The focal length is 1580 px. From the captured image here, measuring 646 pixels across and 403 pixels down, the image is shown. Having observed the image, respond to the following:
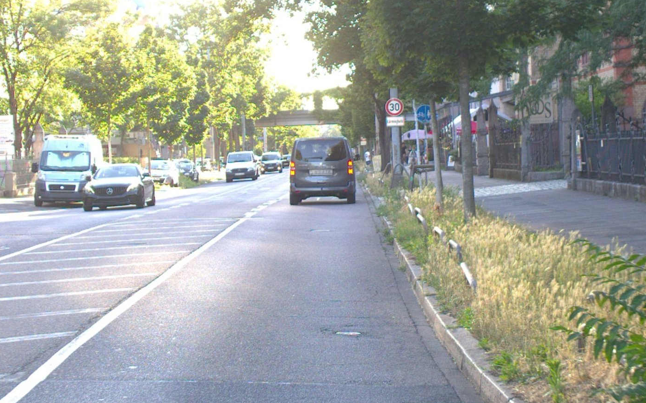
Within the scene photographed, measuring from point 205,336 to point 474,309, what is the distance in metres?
2.40

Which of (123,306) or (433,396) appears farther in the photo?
(123,306)

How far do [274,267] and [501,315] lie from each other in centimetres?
865

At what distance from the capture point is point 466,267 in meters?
16.7

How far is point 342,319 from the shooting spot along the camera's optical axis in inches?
586

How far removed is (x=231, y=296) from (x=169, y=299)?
77 centimetres

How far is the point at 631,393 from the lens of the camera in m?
7.91

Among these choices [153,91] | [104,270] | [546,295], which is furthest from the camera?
[153,91]

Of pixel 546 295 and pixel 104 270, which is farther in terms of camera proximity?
pixel 104 270

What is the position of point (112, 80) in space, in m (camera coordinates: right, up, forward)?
(-9.15, 5.23, 68.61)

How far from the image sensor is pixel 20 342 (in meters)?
12.9

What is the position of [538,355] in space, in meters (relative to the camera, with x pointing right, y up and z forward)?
(1.42, -1.01, 10.47)

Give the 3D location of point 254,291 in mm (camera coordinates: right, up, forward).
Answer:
(-760, -993, 17504)

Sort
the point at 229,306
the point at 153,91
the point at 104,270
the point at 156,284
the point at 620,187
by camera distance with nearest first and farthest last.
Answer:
the point at 229,306, the point at 156,284, the point at 104,270, the point at 620,187, the point at 153,91

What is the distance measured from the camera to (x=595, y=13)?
845 inches

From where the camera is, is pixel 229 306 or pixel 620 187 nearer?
pixel 229 306

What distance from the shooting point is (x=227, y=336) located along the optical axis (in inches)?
525

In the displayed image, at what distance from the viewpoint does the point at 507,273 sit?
546 inches

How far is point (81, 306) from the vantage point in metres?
15.9

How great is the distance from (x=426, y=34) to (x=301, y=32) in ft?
127

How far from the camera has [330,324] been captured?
14399 millimetres

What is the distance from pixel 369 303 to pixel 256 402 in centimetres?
642

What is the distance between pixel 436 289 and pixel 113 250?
32.2 ft
